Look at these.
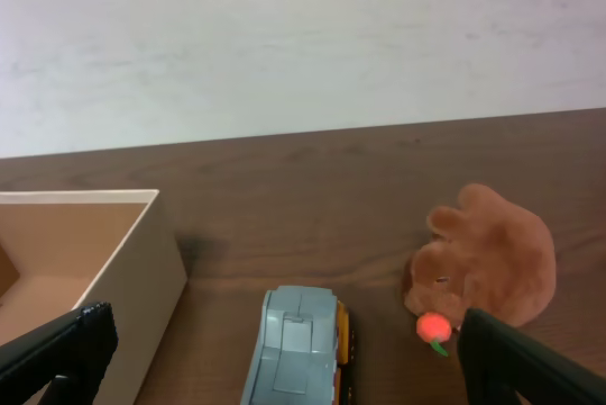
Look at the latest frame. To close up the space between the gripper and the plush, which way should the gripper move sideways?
Right
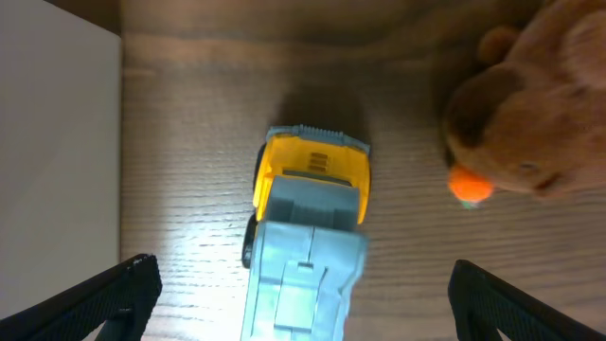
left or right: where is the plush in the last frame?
Right
